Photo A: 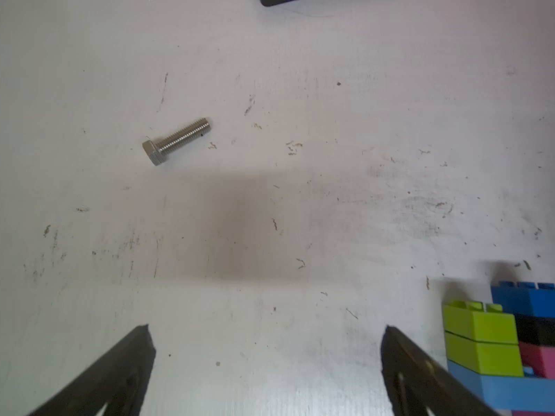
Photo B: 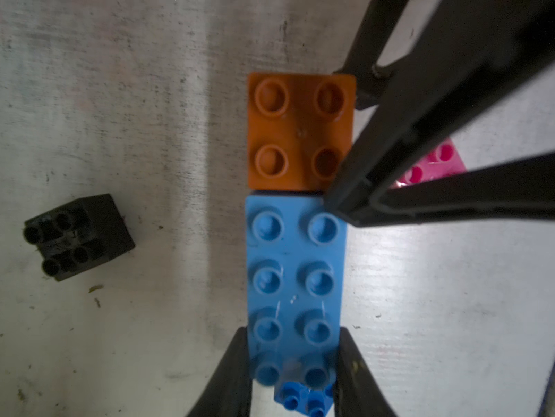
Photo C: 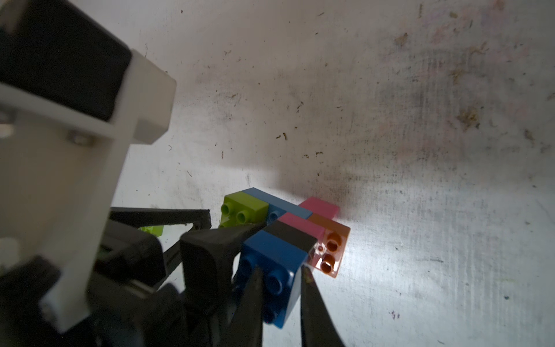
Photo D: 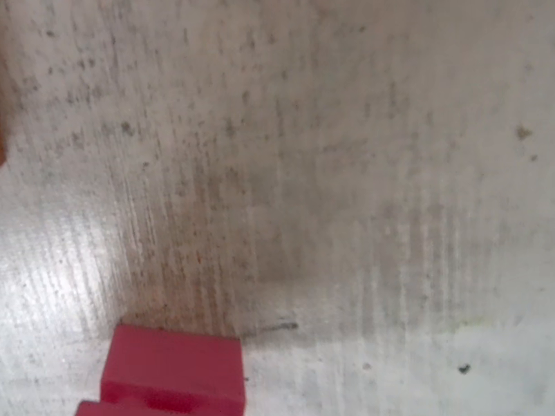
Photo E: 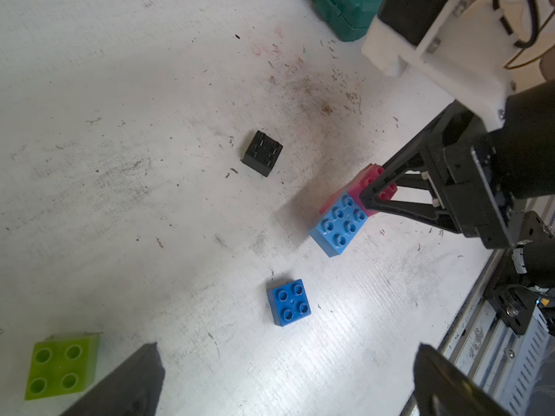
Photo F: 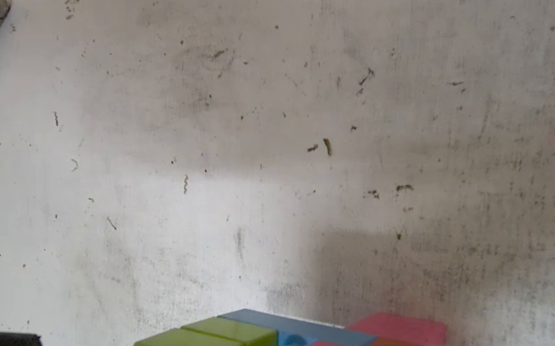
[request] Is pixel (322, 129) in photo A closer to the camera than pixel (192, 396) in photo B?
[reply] nope
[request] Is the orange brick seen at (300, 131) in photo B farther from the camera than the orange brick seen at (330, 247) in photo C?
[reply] nope
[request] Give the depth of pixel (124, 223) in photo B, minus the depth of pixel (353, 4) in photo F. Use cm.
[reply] -8.4 cm
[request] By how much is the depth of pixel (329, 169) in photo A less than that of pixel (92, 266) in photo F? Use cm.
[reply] 6.9 cm
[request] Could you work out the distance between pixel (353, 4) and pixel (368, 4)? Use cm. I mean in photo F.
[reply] around 0.7 cm
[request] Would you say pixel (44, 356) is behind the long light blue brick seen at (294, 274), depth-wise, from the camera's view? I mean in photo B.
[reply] yep
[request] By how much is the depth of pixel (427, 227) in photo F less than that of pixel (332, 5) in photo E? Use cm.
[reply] 16.5 cm
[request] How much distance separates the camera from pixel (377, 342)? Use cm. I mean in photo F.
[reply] around 15.1 cm
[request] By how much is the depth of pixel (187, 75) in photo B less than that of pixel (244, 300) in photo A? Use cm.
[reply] 8.2 cm
